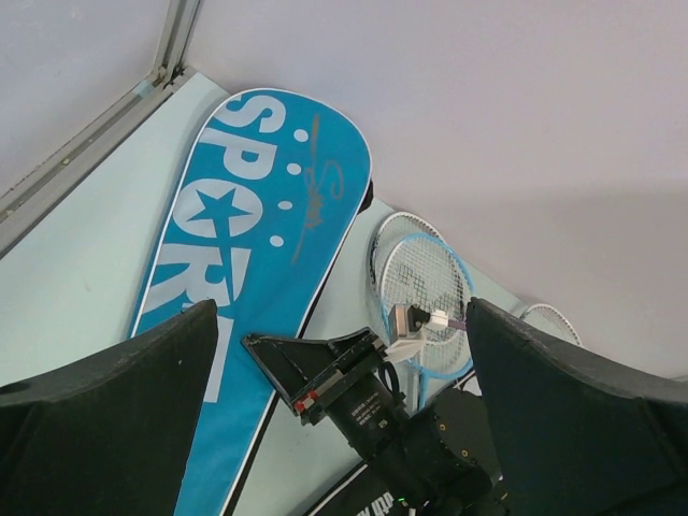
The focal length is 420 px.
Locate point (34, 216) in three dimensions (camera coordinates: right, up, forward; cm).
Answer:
(-31.6, 4.5, 42.0)

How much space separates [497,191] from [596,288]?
0.29m

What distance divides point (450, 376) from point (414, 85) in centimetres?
41.9

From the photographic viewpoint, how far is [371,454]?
350 mm

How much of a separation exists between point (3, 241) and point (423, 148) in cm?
53.4

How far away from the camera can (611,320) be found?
0.83 meters

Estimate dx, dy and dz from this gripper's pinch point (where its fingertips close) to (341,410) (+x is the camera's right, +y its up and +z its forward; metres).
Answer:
(-0.004, -0.110, 0.209)

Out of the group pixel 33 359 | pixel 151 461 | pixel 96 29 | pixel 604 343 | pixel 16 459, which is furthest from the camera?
pixel 604 343

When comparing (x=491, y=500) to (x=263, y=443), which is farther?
(x=263, y=443)

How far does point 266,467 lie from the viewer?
0.44m

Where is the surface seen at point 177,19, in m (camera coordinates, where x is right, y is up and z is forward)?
(-0.233, 0.331, 0.569)

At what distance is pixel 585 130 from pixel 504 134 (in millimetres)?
104

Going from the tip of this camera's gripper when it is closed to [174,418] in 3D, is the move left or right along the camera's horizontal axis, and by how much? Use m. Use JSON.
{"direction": "left", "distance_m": 0.045}

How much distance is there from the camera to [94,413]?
0.08 m

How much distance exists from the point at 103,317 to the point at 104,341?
0.02 m

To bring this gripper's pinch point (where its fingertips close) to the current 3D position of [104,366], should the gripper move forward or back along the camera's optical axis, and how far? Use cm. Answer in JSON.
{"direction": "back", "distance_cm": 6.1}

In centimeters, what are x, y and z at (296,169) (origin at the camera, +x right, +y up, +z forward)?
(-7.0, 12.4, 56.8)

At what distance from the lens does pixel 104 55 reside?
0.47m

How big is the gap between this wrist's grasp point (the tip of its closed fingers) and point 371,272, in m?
0.49

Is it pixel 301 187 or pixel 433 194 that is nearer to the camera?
pixel 301 187

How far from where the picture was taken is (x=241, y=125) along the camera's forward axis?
0.58 meters

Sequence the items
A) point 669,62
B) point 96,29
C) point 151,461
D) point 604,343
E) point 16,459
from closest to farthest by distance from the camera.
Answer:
point 16,459 < point 151,461 < point 96,29 < point 669,62 < point 604,343

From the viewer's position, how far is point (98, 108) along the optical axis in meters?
0.52

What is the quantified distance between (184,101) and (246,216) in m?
0.21

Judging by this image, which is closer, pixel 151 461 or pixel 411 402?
pixel 151 461

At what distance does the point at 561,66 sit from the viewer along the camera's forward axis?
1.693 ft

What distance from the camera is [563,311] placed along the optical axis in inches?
33.13
